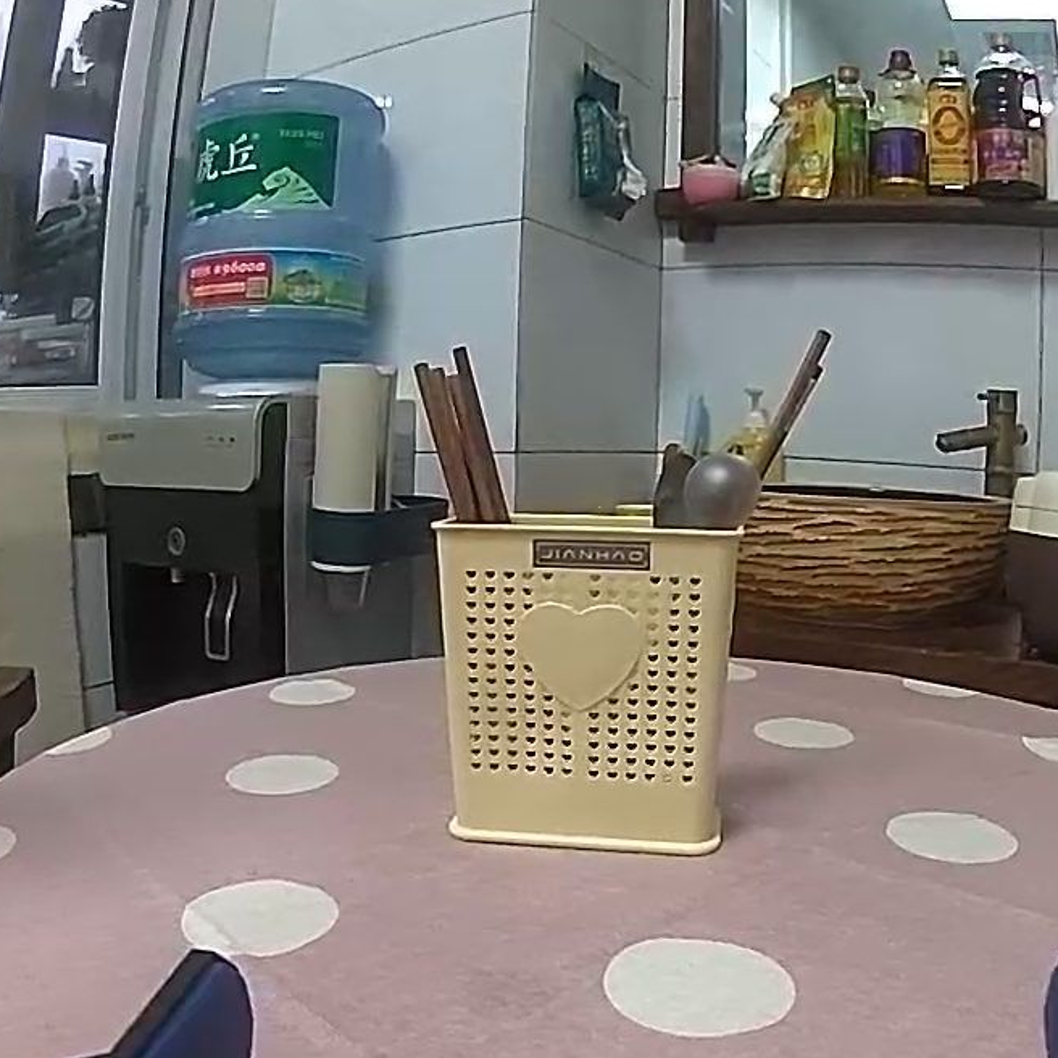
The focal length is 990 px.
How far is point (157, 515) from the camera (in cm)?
111.5
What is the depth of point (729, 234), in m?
1.448
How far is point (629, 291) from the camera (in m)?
1.425
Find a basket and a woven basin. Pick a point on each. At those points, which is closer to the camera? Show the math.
Basket: pixel (583, 724), depth ≈ 46.8 cm
Woven basin: pixel (852, 557), depth ≈ 103.5 cm
Depths: 46.8 < 103.5
Closer to the camera: basket
